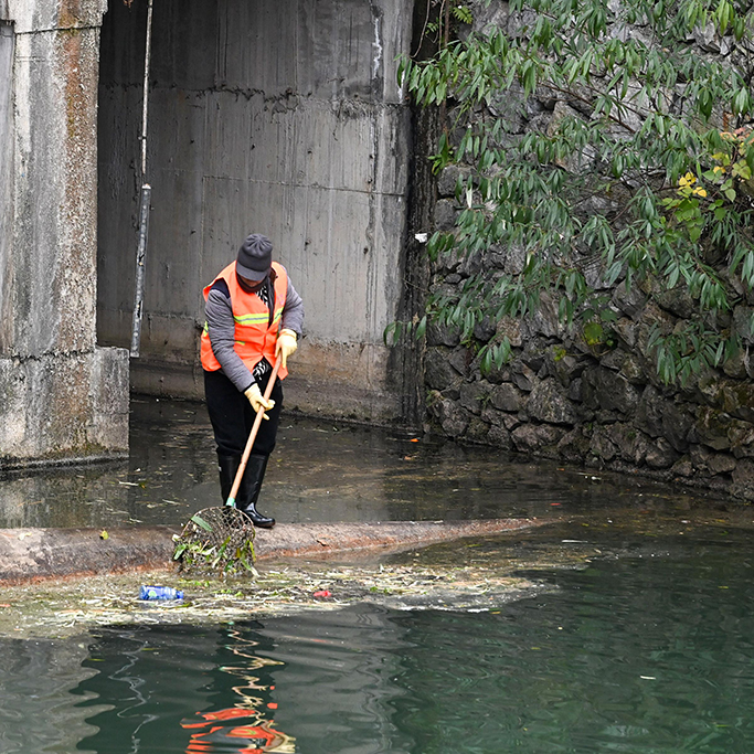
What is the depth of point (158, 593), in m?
14.732
